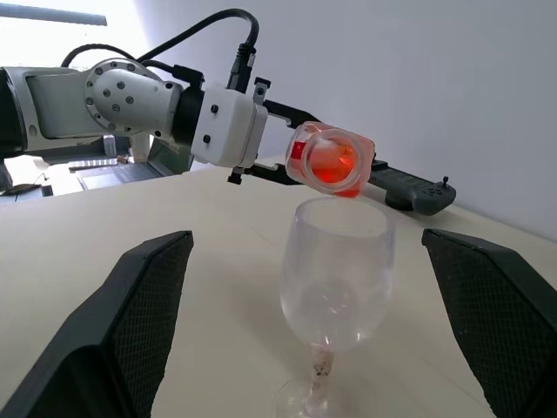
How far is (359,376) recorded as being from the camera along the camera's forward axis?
30.0 cm

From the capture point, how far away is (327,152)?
22.4 centimetres

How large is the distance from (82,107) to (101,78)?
2.7cm

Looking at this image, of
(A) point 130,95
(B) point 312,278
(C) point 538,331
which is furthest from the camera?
(A) point 130,95

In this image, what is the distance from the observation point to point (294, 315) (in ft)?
0.687

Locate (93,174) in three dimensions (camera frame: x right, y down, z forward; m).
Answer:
(-0.511, -0.102, 0.969)

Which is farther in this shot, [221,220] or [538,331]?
[221,220]

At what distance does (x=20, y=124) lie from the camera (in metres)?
0.245

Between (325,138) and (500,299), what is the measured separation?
6.54 inches

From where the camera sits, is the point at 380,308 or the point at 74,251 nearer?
the point at 380,308

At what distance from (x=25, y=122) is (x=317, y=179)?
216mm

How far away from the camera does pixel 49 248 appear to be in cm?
46.4

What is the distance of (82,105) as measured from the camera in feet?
0.866

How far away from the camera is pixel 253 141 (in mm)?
244

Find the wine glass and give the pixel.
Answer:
(338, 270)

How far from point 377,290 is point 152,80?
227 mm

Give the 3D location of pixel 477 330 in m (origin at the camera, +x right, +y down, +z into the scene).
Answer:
(0.046, 0.027, 0.077)

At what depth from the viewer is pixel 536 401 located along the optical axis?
0.200 feet
